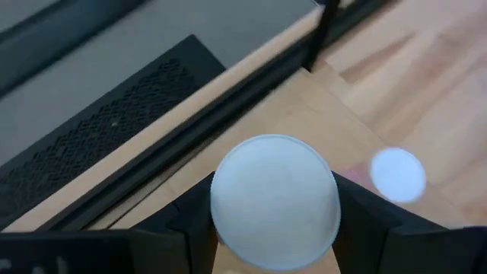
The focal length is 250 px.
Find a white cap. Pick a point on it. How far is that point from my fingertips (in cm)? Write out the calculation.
Where the fingertips would meet: pixel (268, 182), depth ≈ 11.0 cm
White cap: pixel (398, 176), depth ≈ 11.7 cm
Forward = object depth - fingertip depth = 11.7 - 11.0 = 0.7 cm
Right of the fingertips ≈ 6.3 cm
Down from the fingertips ≈ -0.1 cm
Total distance = sqrt(forward^2 + right^2 + down^2) = sqrt(0.7^2 + 6.3^2 + (-0.1)^2) = 6.3 cm
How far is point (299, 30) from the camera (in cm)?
25.3
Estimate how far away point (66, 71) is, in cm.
122.0
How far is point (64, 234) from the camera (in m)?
0.035
